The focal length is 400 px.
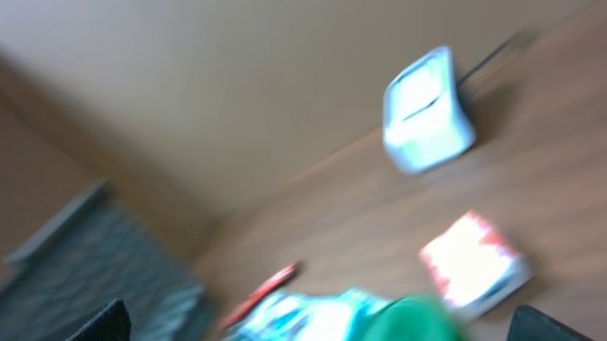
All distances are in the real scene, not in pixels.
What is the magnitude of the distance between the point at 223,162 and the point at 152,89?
9.04 inches

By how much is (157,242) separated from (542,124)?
56.2cm

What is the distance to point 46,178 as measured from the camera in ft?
3.16

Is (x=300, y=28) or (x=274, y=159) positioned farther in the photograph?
(x=274, y=159)

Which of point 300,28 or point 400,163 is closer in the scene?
point 400,163

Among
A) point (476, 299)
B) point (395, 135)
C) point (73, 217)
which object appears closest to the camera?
point (476, 299)

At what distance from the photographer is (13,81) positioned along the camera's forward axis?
100.3cm

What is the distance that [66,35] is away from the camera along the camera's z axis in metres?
0.89

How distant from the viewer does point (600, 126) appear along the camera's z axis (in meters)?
0.33

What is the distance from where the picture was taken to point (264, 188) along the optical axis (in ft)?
3.23

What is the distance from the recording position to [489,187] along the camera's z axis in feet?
1.25

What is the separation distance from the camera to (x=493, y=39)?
21.54 inches

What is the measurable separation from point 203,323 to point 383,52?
0.53 metres

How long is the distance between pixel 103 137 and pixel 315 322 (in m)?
0.93

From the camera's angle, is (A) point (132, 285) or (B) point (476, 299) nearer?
(B) point (476, 299)

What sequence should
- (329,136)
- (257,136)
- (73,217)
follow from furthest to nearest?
1. (257,136)
2. (329,136)
3. (73,217)

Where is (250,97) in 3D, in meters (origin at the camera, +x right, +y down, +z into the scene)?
(-0.105, -0.146, 0.800)

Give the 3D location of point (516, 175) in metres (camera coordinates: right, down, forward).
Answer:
(0.202, 0.005, 0.364)

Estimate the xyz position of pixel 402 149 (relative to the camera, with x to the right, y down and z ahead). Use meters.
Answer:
(0.124, -0.026, 0.490)

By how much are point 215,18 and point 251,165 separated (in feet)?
1.16

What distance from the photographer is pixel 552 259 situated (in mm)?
274

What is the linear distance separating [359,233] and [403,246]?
0.09 metres

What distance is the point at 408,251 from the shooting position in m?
0.40
